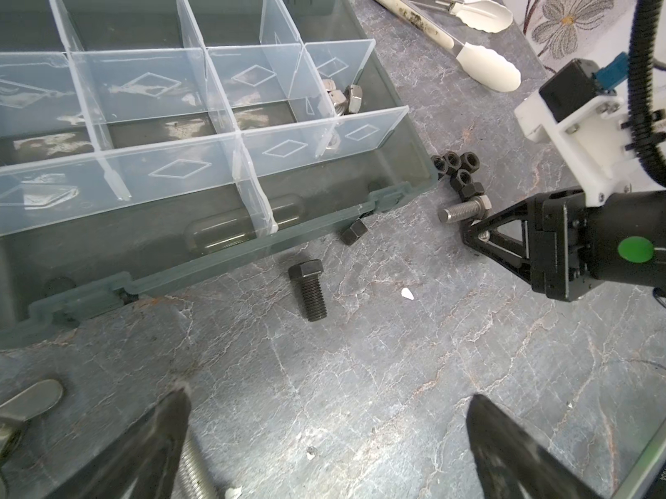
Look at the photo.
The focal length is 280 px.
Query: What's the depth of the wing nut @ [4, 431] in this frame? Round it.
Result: The range from the camera to the wing nut @ [4, 431] is 13 cm.
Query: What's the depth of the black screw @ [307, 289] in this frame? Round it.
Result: The range from the camera to the black screw @ [307, 289] is 20 cm.
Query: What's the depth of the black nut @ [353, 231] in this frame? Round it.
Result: The range from the camera to the black nut @ [353, 231] is 22 cm.
